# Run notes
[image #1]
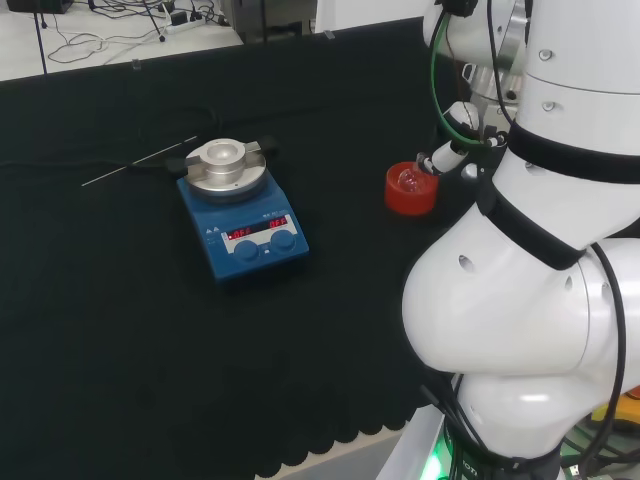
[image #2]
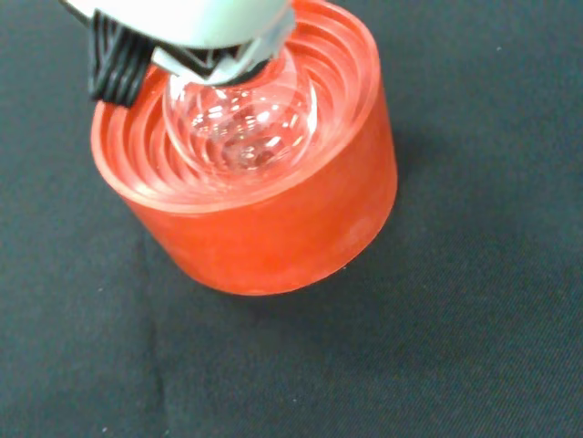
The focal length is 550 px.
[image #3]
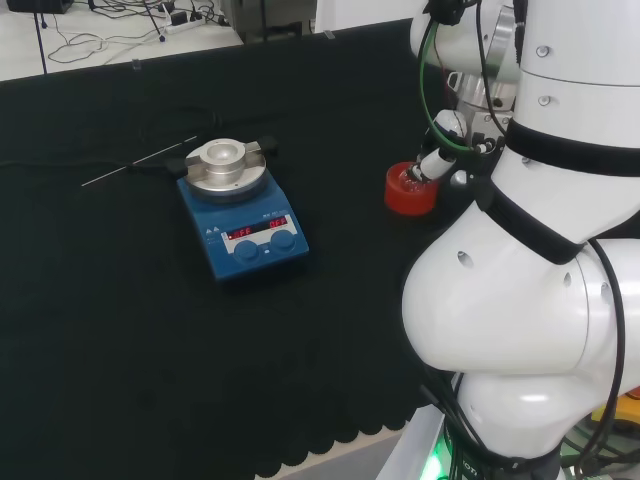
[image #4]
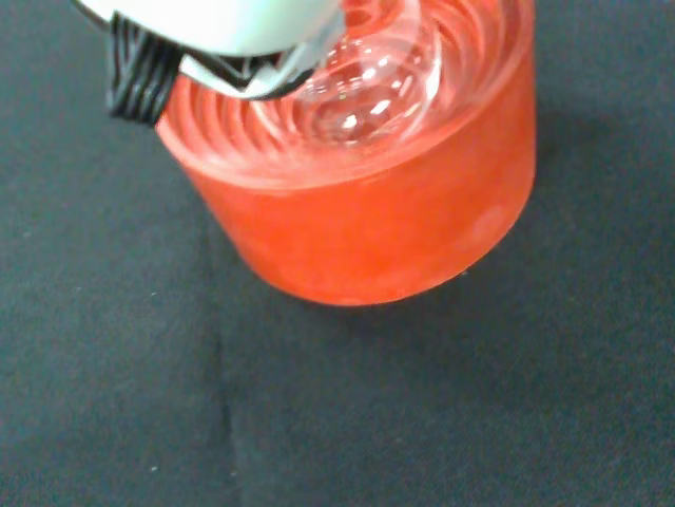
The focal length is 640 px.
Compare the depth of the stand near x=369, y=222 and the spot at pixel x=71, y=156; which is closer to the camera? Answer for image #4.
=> The stand near x=369, y=222.
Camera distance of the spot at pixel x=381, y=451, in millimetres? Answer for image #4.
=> 147 mm.
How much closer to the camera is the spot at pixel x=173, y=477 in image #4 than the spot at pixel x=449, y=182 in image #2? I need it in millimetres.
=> 39 mm.
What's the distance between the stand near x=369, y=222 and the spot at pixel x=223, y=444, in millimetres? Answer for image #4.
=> 65 mm.
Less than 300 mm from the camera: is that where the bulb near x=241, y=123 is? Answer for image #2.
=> Yep.
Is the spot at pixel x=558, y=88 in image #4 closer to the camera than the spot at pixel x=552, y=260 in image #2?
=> Nope.
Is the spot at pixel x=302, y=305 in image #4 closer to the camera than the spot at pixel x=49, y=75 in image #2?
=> Yep.
